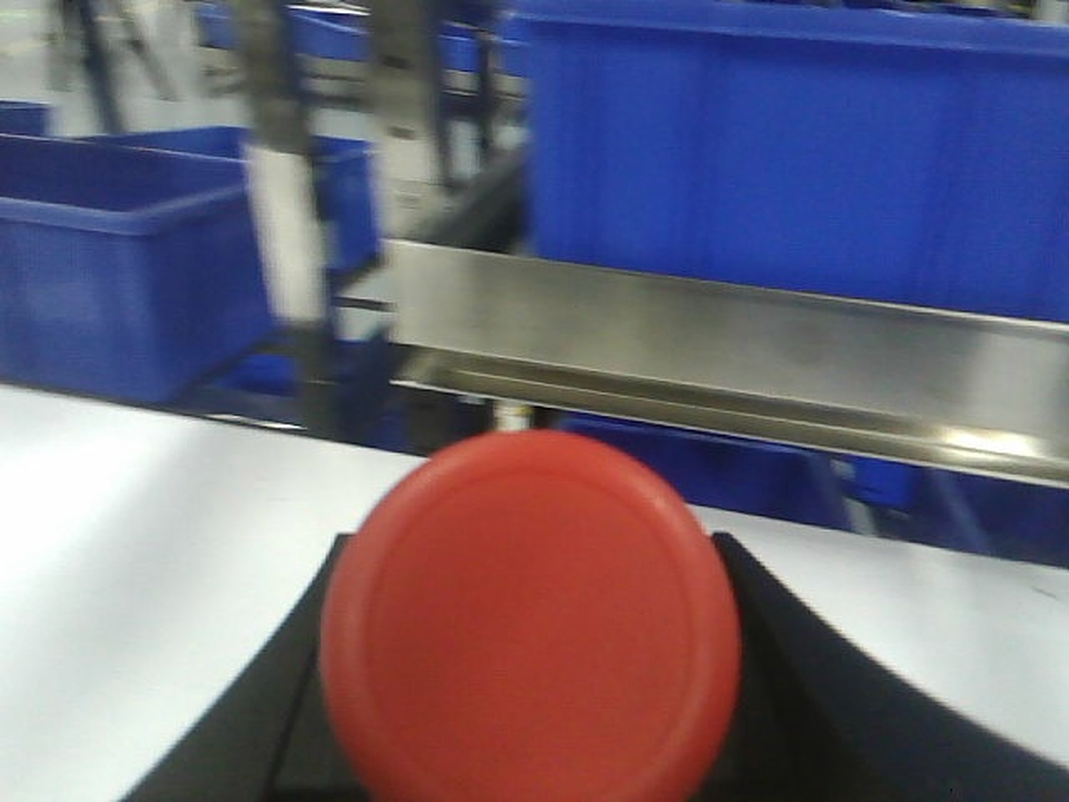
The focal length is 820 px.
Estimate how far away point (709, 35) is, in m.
0.434
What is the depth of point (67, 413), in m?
0.636
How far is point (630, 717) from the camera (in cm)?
8.0
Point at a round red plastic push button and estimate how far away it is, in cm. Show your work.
Pixel: (531, 620)
Endpoints: (323, 615), (739, 615)
Apparent size = 739 - 323 = 416 px
True size ~ 4.2 cm
Distance = focal length * true size / apparent size = 820 * 4.2 / 416 = 8.3 cm
